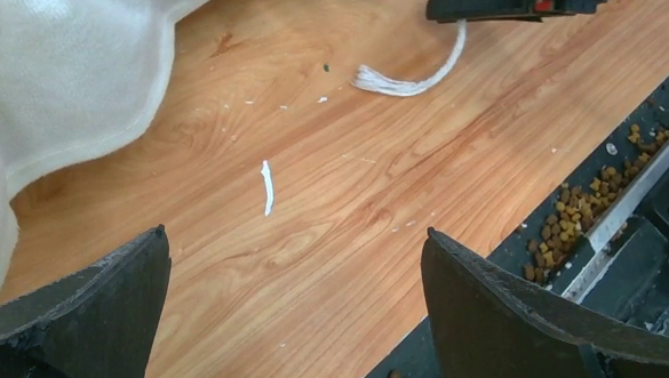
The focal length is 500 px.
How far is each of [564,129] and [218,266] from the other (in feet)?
0.853

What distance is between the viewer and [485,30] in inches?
14.92

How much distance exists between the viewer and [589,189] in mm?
369

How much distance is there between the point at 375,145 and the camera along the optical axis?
30.9cm

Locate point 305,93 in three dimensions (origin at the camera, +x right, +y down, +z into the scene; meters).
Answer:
(-0.019, -0.060, 0.311)

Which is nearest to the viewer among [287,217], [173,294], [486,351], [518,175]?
[486,351]

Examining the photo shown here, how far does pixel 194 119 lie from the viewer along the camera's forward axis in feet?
0.923

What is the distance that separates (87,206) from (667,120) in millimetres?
441

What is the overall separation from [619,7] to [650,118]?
101 millimetres

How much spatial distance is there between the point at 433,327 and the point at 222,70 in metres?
0.219

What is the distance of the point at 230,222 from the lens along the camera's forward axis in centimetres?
26.3

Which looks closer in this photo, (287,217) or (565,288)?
(287,217)

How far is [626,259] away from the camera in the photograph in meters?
0.329

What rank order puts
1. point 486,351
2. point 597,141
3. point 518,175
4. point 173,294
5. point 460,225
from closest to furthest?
point 486,351 → point 173,294 → point 460,225 → point 518,175 → point 597,141

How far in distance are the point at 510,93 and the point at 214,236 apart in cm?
23.4

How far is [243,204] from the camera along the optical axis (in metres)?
0.269

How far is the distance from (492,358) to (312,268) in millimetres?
173

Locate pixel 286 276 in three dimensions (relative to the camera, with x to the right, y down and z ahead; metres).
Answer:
(-0.026, 0.046, 0.261)

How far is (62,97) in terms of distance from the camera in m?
0.174

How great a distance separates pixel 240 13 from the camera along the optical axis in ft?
1.054

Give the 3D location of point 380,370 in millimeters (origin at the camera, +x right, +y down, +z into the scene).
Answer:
(24, 99, 272)

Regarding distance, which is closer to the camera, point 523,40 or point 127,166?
point 127,166

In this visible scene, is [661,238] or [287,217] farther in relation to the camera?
[661,238]
